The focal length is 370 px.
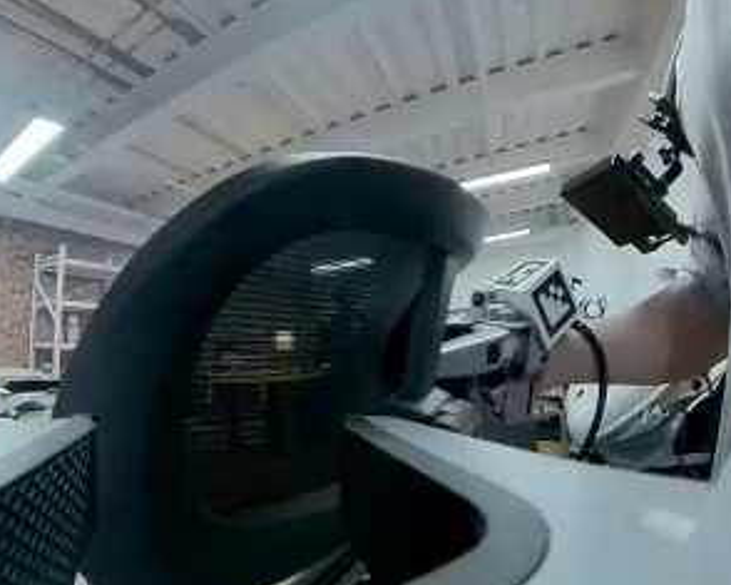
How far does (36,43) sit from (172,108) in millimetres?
1019

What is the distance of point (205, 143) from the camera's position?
3.147 metres

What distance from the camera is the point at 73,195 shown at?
286.5 cm

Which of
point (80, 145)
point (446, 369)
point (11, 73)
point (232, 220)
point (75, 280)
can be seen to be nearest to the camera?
point (232, 220)

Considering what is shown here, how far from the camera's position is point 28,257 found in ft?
9.050

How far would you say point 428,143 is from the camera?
13.036ft

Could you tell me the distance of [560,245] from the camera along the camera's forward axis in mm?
5230

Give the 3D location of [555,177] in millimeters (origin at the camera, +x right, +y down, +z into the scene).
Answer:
(2505, -1376, 4883)

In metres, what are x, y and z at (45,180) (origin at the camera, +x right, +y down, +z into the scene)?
(-2.875, -1.030, 2.505)

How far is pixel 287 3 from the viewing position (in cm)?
167.4

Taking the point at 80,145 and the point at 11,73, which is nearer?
the point at 11,73

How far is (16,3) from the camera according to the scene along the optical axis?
1069 millimetres

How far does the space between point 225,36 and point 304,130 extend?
1519 millimetres

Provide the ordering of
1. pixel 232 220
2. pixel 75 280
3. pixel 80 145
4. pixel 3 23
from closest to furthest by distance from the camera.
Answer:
pixel 232 220
pixel 3 23
pixel 80 145
pixel 75 280

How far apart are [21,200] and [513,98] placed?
4711 millimetres

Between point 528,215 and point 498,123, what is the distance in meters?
1.830

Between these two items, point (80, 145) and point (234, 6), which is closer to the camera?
point (234, 6)

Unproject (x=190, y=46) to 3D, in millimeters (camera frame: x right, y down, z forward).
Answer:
(-1003, -1584, 1901)

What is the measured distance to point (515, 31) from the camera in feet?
7.996

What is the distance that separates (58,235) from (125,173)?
3.506ft

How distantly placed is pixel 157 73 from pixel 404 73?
1844mm

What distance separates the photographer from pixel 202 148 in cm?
321.9

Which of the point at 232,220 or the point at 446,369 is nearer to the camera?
the point at 232,220
